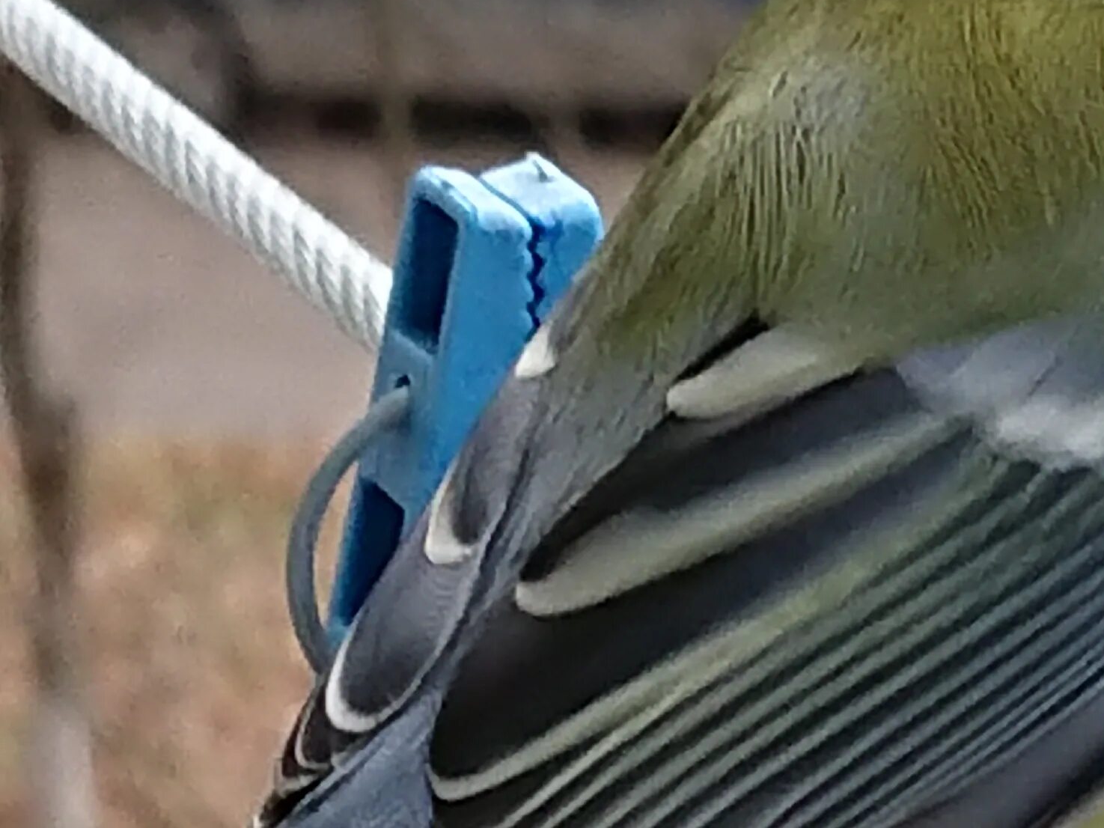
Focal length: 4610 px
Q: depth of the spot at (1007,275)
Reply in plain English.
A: The camera is 11 inches from the spot at (1007,275).
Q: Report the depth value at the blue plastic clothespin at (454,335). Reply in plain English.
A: Estimated at 11 inches.
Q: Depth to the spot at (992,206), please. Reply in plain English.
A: It's about 11 inches away.
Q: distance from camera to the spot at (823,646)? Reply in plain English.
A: About 10 inches from the camera.
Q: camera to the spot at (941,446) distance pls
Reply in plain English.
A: The spot at (941,446) sits about 11 inches away.
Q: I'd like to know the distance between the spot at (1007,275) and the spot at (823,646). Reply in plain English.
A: ~1 inch
